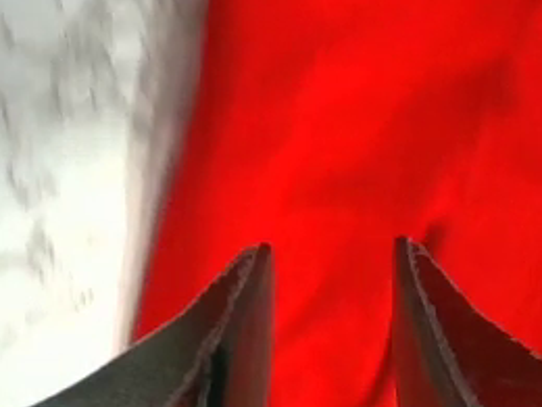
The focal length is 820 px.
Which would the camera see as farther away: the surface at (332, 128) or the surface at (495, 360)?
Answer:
surface at (332, 128)
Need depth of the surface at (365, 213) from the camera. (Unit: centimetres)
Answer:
22.5
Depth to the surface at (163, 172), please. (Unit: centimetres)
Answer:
18.1
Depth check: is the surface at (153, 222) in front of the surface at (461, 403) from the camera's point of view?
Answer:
no
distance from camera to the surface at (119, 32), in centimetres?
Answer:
15.7
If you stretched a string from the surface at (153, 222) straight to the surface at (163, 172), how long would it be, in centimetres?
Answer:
1.3
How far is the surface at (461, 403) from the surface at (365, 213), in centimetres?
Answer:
15.0
